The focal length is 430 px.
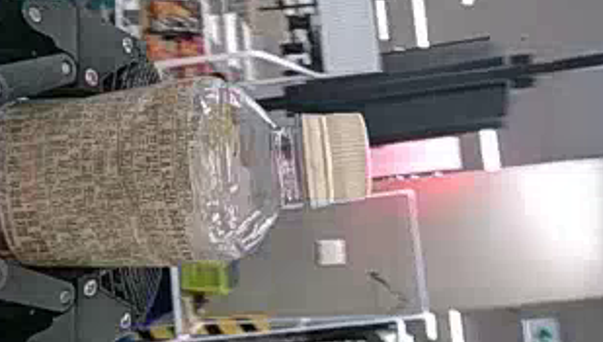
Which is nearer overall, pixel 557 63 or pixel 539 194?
pixel 557 63

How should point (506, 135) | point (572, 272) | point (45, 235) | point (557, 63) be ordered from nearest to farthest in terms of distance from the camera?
point (45, 235) < point (557, 63) < point (572, 272) < point (506, 135)

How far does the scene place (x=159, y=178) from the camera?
11.9 centimetres

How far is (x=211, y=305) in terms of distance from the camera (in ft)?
7.288

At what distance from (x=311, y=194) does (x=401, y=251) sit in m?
2.089

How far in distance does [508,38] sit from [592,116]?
1265mm

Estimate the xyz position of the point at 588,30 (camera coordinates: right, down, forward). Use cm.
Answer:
(160.1, -78.5, 230.4)

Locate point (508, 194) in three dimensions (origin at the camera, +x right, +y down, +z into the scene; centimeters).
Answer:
(104.3, 11.8, 209.0)

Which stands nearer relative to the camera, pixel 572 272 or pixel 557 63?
pixel 557 63

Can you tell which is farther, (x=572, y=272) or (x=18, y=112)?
(x=572, y=272)

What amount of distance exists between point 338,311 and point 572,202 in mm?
1296

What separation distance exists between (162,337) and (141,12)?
5.270 ft

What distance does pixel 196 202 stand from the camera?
0.389 ft

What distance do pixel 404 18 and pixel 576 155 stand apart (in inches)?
182.34

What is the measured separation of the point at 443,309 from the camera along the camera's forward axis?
209.4 centimetres

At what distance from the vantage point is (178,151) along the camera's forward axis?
0.118 m

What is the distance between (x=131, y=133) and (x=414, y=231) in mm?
1955

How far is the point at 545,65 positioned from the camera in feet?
4.520

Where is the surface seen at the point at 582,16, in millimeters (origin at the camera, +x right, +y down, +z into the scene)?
(1599, -878, 2352)

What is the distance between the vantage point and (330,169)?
0.139m

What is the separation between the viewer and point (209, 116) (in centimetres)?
12.2

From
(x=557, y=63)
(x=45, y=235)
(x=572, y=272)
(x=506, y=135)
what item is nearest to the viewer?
(x=45, y=235)

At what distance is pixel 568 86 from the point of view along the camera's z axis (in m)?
2.533
